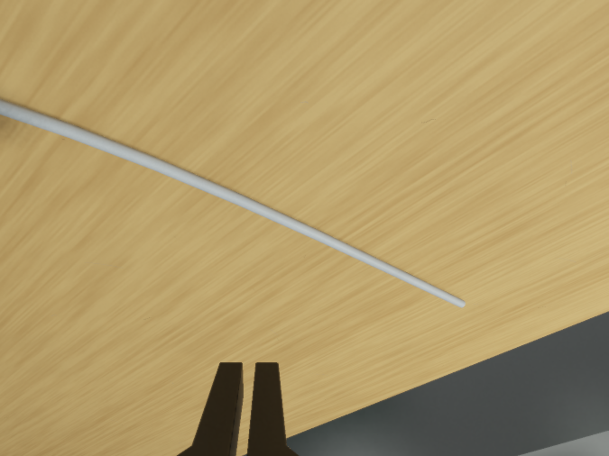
The spot at pixel (540, 31): how far in front of the fingers, along the direction the hand points? A rough figure will do. Use a full sentence. The approach-axis offset between the TCP and the spot at pixel (540, 31) is 10 cm.
The spot at pixel (160, 290): how far in front of the fingers, along the direction the hand points? A rough figure will do. Use a full sentence. The approach-axis offset between the TCP and the spot at pixel (160, 290) is 16 cm.
The spot at pixel (432, 96): how far in front of the fingers, along the direction the hand points? A rough figure will do. Use a full sentence. The approach-axis offset between the TCP and the spot at pixel (432, 96) is 11 cm.
